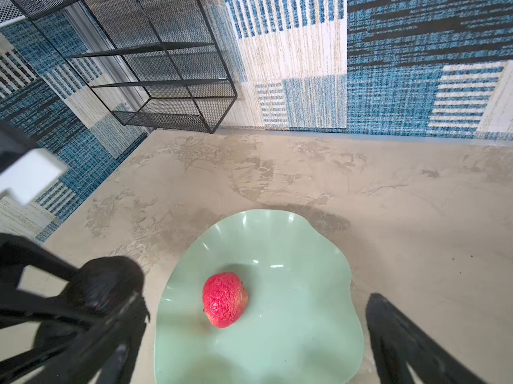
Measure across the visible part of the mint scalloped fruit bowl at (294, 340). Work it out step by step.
Real size ≈ 22.6 cm
Edge pixels: (161, 296), (350, 296)
Apparent size = 350 - 161 = 189 px
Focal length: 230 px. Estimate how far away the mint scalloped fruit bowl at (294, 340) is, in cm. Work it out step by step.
Depth = focal length · real size / apparent size = 230 · 22.6 / 189 = 27.5 cm
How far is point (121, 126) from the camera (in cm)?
72.6
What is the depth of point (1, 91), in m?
0.490
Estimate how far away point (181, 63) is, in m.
0.558
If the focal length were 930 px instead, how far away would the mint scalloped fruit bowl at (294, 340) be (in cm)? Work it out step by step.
Depth = focal length · real size / apparent size = 930 · 22.6 / 189 = 111.2 cm
